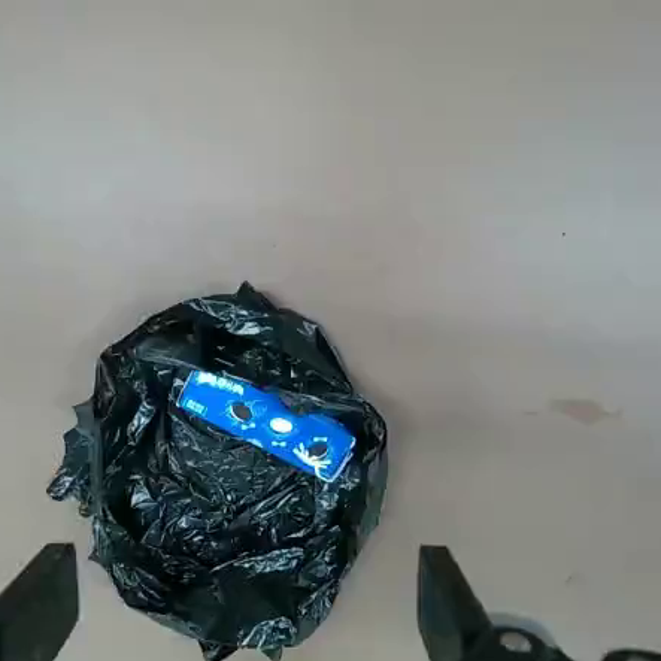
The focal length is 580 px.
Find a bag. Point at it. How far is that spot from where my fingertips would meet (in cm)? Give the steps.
Where the fingertips would meet: pixel (251, 554), depth: about 15.6 cm
Bag: pixel (235, 514), depth: about 64.7 cm
Forward = object depth - fingertip depth = 64.7 - 15.6 = 49.1 cm
Right of the fingertips: about -4.4 cm
Down from the fingertips: about 11.4 cm
Straight-line distance = sqrt(forward^2 + right^2 + down^2) = sqrt(49.1^2 + (-4.4)^2 + 11.4^2) = 50.6 cm
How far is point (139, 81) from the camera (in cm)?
56.6
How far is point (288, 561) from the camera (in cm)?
63.6
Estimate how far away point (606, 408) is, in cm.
63.3
